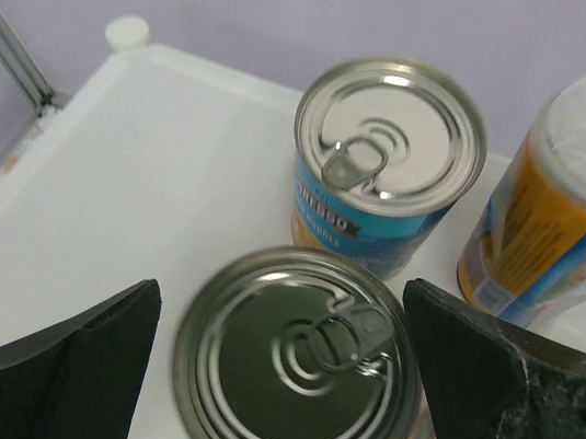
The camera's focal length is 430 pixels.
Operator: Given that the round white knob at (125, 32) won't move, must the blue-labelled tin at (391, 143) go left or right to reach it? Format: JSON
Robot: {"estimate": "left"}
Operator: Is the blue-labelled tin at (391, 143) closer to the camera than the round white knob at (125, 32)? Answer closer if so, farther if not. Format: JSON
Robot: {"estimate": "closer"}
